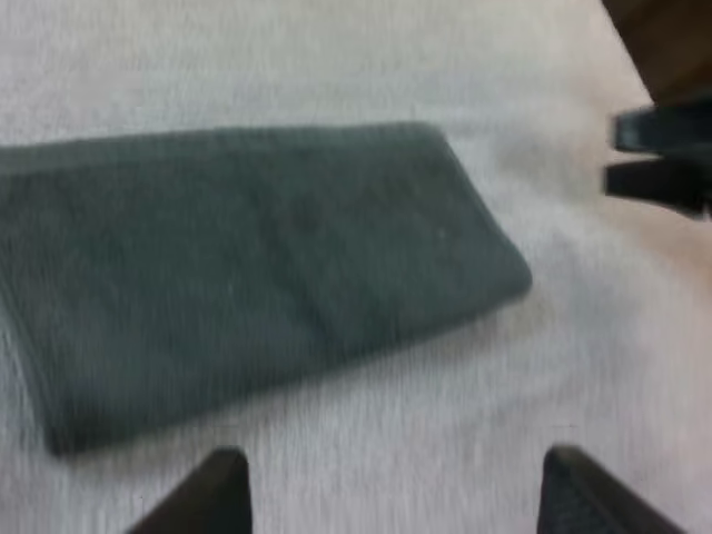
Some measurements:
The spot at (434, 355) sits 0.393 meters from the camera.
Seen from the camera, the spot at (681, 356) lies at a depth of 0.523 meters.
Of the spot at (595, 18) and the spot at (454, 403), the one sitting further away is the spot at (595, 18).
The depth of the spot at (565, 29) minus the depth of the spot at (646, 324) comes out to 0.110 meters.
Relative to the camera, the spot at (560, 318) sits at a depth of 0.467 meters.
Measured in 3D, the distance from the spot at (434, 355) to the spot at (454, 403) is 0.029 meters.
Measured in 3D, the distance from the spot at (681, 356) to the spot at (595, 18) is 0.350 meters.
